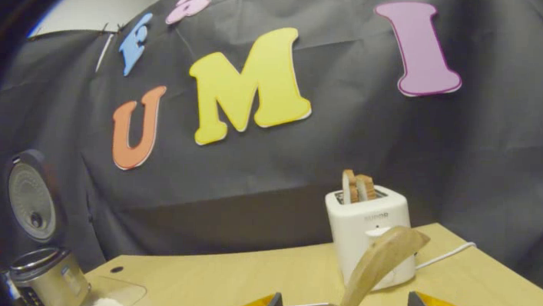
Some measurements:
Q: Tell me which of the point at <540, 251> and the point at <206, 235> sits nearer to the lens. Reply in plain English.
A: Of the point at <540, 251> and the point at <206, 235>, the camera is closer to the point at <540, 251>.
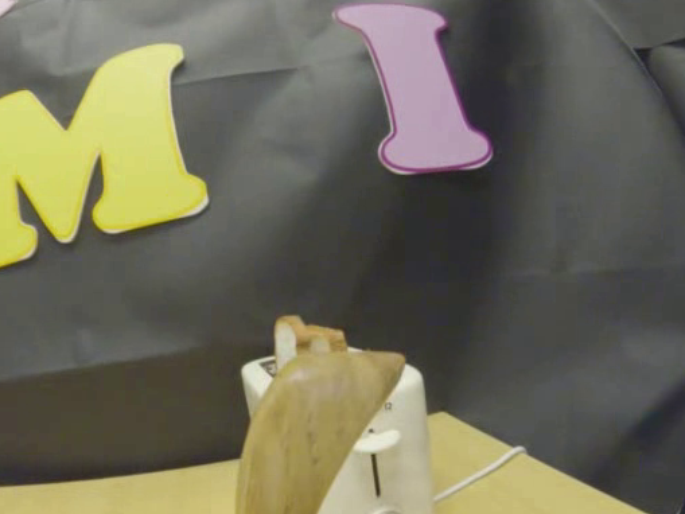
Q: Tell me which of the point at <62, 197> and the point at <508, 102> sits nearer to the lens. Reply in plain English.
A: Of the point at <62, 197> and the point at <508, 102>, the camera is closer to the point at <62, 197>.
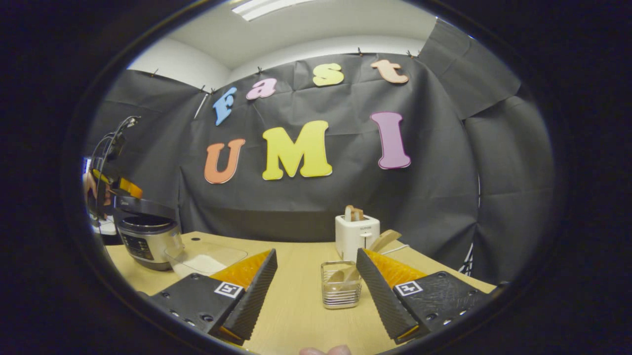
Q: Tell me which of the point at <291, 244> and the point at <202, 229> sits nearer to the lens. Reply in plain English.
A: Of the point at <291, 244> and the point at <202, 229>, the camera is closer to the point at <291, 244>.
